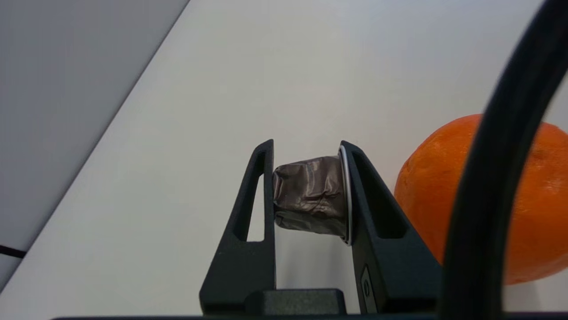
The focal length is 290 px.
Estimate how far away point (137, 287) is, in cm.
16.3
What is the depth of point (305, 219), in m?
0.138
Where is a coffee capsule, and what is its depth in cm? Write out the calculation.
Location: (310, 195)
Edges: (307, 160), (312, 232)
Apparent size = sqrt((312 - 307)**2 + (232 - 160)**2) = 72 px
True size ~ 3.6 cm
Distance = focal length * true size / apparent size = 290 * 3.6 / 72 = 14.5 cm
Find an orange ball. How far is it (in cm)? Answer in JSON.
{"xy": [528, 200], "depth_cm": 10.2}
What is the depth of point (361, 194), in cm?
12.1
